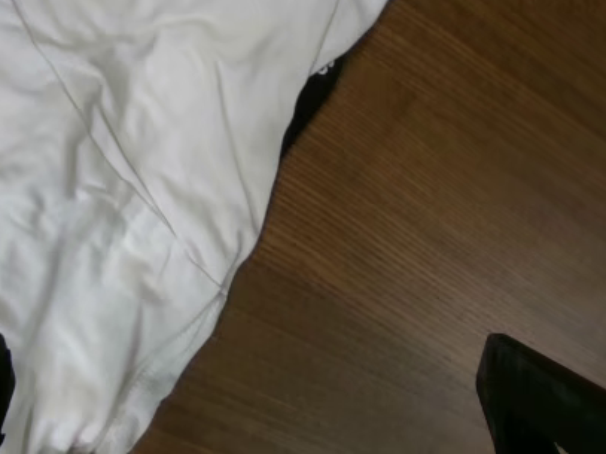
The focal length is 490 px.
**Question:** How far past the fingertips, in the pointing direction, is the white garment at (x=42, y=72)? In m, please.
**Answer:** 0.096 m

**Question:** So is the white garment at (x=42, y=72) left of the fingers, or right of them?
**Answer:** left

